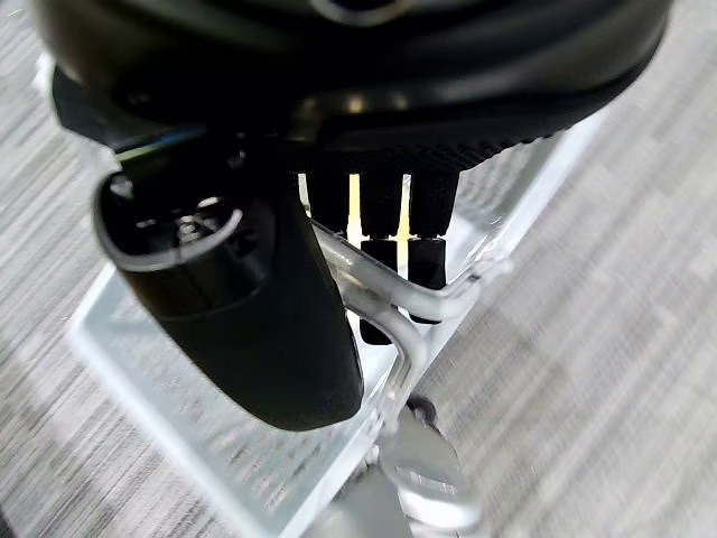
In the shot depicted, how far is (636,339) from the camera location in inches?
22.03

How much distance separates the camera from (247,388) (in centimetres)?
8.3

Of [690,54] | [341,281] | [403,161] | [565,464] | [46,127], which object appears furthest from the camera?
[46,127]

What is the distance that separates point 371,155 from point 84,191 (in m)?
1.10

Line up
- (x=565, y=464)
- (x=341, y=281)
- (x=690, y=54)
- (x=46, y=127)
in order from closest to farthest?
(x=341, y=281)
(x=565, y=464)
(x=690, y=54)
(x=46, y=127)

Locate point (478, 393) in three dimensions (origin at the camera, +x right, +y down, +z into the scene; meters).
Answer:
(0.207, 0.194, 0.574)

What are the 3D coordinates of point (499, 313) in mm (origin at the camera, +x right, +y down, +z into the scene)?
(255, 60, 606)

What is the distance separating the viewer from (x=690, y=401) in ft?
1.72

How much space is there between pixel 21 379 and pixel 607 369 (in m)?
1.17

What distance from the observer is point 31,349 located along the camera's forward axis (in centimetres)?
75.9

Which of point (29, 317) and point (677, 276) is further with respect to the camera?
point (29, 317)

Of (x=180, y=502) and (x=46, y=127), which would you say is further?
(x=46, y=127)

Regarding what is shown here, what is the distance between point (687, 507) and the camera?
1.592 feet

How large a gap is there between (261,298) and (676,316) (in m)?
0.74

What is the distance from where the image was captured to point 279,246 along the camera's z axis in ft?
0.23

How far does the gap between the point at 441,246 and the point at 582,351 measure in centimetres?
54.9

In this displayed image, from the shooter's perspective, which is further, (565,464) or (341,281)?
(565,464)

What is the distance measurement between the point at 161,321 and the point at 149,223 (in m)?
0.02

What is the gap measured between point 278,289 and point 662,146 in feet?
2.85

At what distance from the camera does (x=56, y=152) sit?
0.94 metres

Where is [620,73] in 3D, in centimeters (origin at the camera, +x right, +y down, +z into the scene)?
(4.8, -3.7, 6.1)

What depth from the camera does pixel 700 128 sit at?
2.098ft

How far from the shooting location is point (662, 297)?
1.869 feet
